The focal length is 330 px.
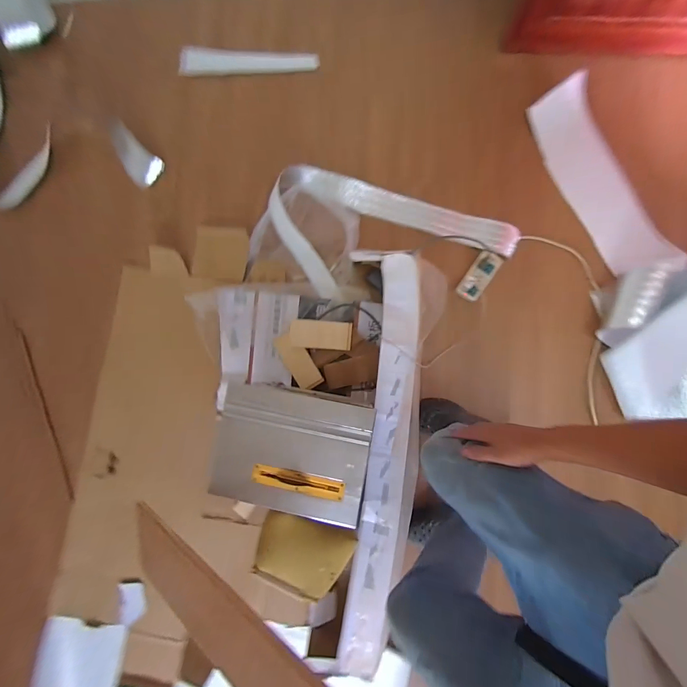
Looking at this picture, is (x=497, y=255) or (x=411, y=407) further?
(x=497, y=255)

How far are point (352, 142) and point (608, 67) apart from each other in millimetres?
888

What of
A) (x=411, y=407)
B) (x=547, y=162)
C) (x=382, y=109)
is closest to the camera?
(x=411, y=407)

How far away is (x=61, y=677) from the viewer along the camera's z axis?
0.997 m

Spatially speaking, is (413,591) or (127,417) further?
(127,417)

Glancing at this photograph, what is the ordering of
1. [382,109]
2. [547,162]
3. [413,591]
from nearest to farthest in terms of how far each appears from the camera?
[413,591] < [547,162] < [382,109]

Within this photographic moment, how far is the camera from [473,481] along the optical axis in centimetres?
52.7

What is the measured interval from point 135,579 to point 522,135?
1.859m

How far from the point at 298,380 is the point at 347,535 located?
18.61 inches

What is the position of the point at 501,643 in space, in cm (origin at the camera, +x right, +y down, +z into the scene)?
(23.9, 45.5, 50.7)

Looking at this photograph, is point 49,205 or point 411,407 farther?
point 49,205

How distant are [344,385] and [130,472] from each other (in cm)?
79.2

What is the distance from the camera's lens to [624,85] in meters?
1.137

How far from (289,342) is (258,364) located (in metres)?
0.137

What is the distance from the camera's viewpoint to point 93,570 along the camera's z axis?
1.057 m

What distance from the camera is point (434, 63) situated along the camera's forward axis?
117.2cm

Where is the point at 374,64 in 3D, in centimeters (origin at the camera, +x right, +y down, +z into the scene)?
(11.4, -103.0, 123.5)

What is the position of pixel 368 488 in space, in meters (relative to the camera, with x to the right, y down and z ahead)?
(0.072, 0.413, 0.953)

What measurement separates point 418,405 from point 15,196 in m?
1.439

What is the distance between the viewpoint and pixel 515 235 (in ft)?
3.573

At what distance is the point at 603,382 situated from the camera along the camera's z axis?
101.4 cm

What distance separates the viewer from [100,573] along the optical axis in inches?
41.81

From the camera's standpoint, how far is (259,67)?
4.050 feet
